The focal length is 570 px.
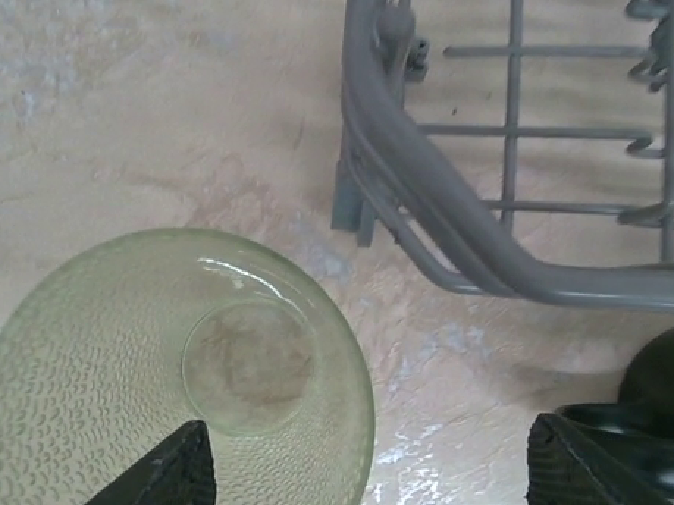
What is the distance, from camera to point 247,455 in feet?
0.689

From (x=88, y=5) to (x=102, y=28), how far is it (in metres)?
0.012

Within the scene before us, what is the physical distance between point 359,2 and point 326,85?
156 millimetres

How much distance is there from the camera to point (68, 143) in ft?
0.767

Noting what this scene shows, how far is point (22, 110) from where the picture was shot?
0.771ft

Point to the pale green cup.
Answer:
[178, 400]

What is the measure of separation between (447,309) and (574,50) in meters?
0.124

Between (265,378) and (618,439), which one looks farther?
(265,378)

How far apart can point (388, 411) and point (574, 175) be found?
0.125 meters

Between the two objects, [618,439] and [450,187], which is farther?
[618,439]

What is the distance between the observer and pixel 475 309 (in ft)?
0.757

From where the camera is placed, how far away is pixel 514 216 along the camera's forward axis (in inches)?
9.24

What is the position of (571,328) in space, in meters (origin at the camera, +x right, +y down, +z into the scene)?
(0.097, 0.031, 0.231)

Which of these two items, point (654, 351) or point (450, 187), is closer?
point (450, 187)

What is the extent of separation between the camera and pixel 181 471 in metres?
0.085

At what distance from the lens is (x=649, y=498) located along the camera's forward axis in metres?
0.064

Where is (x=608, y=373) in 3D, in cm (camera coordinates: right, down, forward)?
(11.2, 5.0, 23.0)

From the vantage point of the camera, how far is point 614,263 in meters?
0.234
